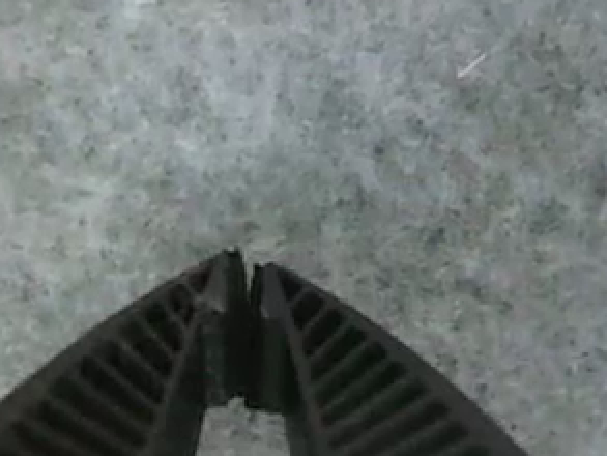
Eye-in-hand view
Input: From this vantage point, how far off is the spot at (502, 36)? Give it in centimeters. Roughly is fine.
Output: Looks like 14 centimeters.
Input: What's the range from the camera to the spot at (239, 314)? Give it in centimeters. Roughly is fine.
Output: The camera is 12 centimeters from the spot at (239, 314).
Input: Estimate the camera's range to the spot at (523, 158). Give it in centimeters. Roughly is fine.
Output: Approximately 14 centimeters.
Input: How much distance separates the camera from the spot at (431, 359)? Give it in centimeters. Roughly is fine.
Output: Around 14 centimeters.
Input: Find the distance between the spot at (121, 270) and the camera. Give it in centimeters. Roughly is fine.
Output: Roughly 13 centimeters.
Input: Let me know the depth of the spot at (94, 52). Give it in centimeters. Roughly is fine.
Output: The camera is 13 centimeters from the spot at (94, 52).
